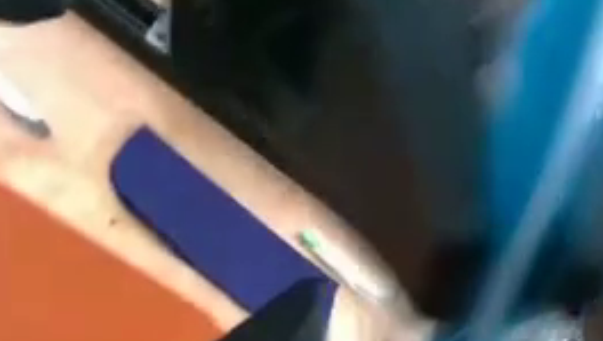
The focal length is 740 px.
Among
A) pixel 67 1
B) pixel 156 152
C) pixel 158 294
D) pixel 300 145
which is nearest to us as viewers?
pixel 300 145

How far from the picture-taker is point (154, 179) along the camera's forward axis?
0.52 meters

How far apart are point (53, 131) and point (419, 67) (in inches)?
17.78

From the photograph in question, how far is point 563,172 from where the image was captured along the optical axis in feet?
0.19

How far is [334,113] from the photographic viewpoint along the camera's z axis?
0.294ft

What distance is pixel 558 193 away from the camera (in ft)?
0.20

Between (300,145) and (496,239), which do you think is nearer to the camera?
(496,239)

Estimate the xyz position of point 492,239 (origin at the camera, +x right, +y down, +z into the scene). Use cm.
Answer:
(1.7, 0.6, 6.3)

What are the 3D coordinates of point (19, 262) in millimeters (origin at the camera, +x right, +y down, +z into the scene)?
(-118, 39, 327)

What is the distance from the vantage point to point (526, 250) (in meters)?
0.06

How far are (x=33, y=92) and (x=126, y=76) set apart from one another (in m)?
0.10

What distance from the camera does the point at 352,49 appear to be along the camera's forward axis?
0.272 feet

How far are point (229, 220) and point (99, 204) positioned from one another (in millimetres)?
107

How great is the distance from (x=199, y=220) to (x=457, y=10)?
1.523ft

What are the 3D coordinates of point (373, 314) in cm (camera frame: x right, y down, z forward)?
(5.9, 11.6, 59.6)

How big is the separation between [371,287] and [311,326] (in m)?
0.54

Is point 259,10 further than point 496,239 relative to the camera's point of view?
Yes

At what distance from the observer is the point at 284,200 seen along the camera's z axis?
0.62m

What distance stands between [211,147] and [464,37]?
21.38 inches

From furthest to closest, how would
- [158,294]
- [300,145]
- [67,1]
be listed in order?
[158,294] > [67,1] > [300,145]

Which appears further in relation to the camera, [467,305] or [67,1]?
[67,1]

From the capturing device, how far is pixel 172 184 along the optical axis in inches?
20.93

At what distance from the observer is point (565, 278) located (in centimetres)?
6.3
